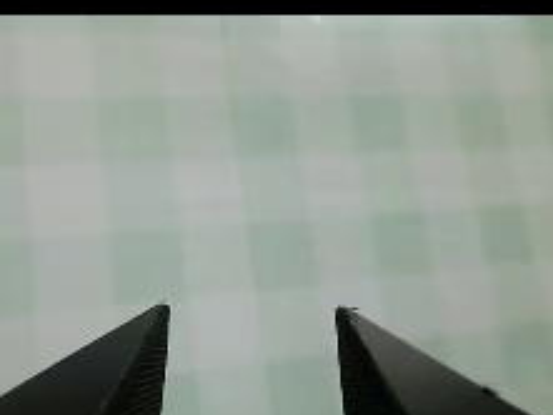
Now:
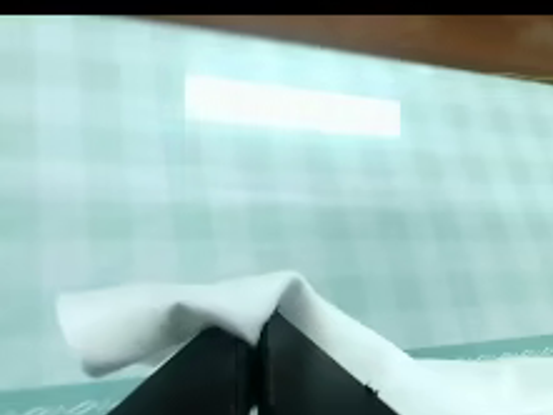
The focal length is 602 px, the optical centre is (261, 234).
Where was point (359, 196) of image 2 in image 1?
[547, 179]
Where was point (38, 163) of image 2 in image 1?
[45, 167]
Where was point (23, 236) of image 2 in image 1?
[23, 295]
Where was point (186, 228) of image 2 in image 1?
[280, 258]
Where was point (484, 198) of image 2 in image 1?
out of view
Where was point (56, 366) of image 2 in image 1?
out of view
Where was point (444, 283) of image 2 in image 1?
out of view
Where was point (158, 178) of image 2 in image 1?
[236, 176]
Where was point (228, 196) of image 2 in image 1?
[346, 197]
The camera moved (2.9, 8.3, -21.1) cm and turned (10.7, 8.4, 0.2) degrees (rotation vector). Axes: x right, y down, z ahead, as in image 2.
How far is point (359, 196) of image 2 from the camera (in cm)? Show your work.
Same point in image 1: (547, 179)
Lens distortion: small
Corrected for the turn = (547, 179) rotated by (-10.7, -8.4, -0.2) degrees = (445, 291)
Shift in y = 291 - 196 = 95 px
Pixels from centre = 291 - 234 = 57 px
Depth = (focal length * move down - pixels from centre * move ahead) / shift = (602 * 8.3 - 57 * (-21.1)) / 95 = (4996.6 - (-1202.7)) / 95 = 6199.3 / 95 = 65.3 cm
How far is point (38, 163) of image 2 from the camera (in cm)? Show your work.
Same point in image 1: (45, 167)
Lens distortion: small
Corrected for the turn = (45, 167) rotated by (-10.7, -8.4, -0.2) degrees = (-60, 280)
Shift in y = 280 - 163 = 117 px
Pixels from centre = 280 - 234 = 46 px
Depth = (focal length * move down - pixels from centre * move ahead) / shift = (602 * 8.3 - 46 * (-21.1)) / 117 = (4996.6 - (-970.6)) / 117 = 5967.2 / 117 = 51.0 cm
